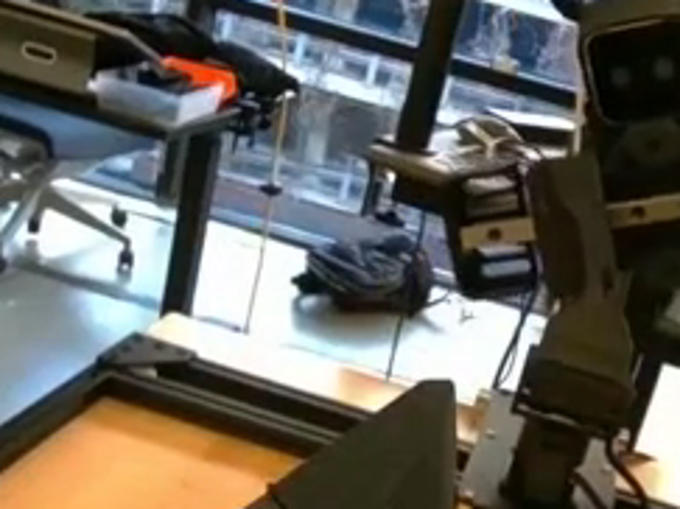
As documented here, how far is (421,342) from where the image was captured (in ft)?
9.873

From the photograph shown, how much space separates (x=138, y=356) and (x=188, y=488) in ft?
0.544

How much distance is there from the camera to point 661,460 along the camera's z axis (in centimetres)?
81.8

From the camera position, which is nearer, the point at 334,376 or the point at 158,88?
the point at 334,376

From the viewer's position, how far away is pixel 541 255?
1.298 ft

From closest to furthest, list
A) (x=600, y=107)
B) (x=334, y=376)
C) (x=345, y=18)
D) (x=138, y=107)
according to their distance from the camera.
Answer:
(x=600, y=107), (x=334, y=376), (x=138, y=107), (x=345, y=18)

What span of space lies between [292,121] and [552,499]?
3.083 m

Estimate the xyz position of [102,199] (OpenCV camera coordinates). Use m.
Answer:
(-0.841, -0.199, 3.559)

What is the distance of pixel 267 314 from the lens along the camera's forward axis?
9.835 feet

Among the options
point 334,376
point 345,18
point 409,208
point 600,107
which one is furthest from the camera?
point 345,18

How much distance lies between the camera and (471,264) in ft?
1.372

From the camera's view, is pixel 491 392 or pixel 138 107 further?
pixel 138 107

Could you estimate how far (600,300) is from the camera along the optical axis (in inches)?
14.64

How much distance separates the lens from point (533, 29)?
10.626 feet

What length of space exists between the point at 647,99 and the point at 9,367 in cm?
239.2

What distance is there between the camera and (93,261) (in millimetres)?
3286

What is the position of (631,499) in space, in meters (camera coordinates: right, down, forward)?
(0.241, 0.204, 0.720)

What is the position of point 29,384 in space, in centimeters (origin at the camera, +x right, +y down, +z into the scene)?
(-76.3, 33.0, 248.3)

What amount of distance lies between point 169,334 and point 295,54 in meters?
2.876

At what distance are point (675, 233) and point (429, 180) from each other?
78.6cm

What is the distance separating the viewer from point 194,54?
2363mm

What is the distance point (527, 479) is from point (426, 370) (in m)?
2.129

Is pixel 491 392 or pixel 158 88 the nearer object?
pixel 491 392
